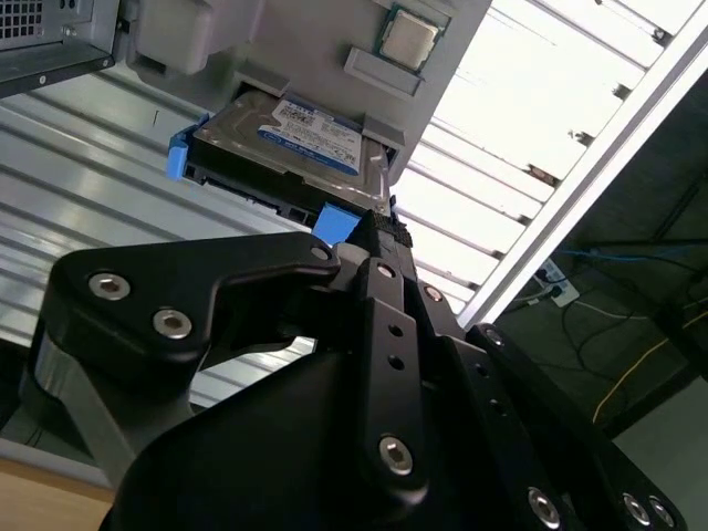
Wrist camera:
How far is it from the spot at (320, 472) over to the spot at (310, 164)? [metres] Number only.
0.181
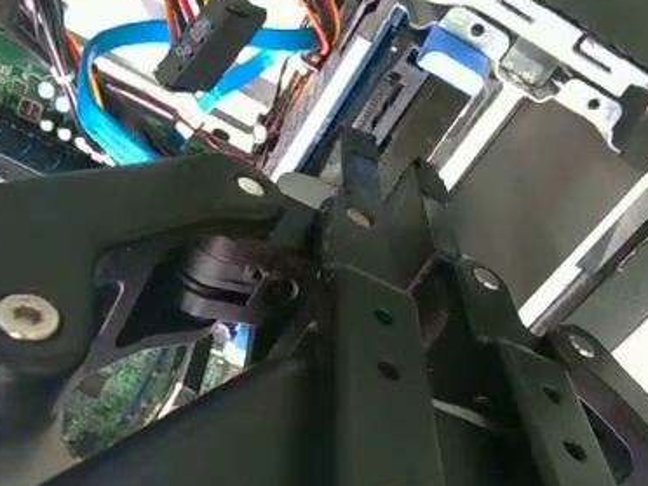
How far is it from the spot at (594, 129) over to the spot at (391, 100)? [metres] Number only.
0.098
